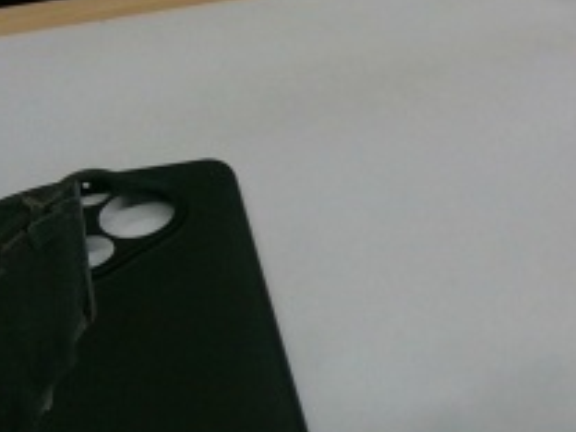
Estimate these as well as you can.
What's the depth to the case at pixel (170, 364)? Measure in cm. Tell me briefly. 18.9 cm, roughly.
Which is the more faraway one, the surface at (65, 220) or the surface at (516, 51)? Answer in a sentence. I think the surface at (516, 51).
Check whether the distance from the camera to the surface at (189, 12) exceeds 60 cm. Return a boolean. false
How much distance separates the camera from the surface at (303, 15)? Measure in cm. Tell me briefly. 40.1 cm or so.
What's the z-distance of the surface at (450, 203) from the camera? Measure in cm. Tell me briefly. 25.9 cm from the camera.
How much is the distance from the surface at (402, 350) to the case at pixel (170, 364)? Measure in cm. Answer in a sentence. It comes to 7.6 cm.
